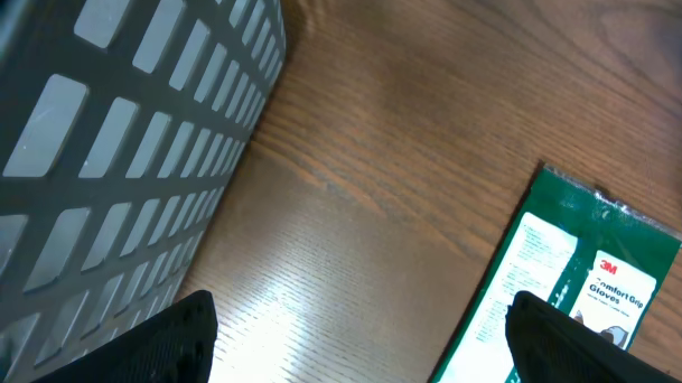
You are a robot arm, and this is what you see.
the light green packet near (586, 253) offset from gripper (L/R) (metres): 0.20 to the right
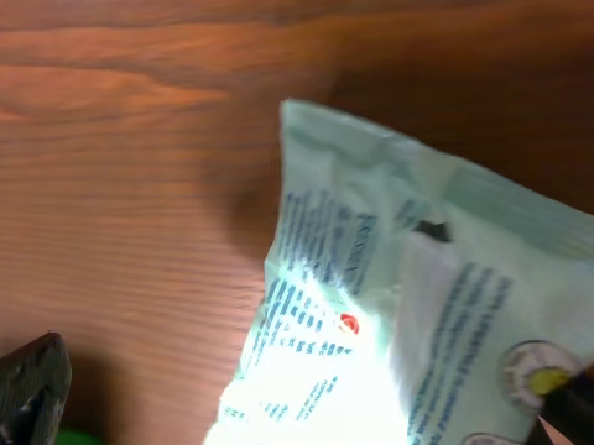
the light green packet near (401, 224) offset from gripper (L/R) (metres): 0.03 to the right
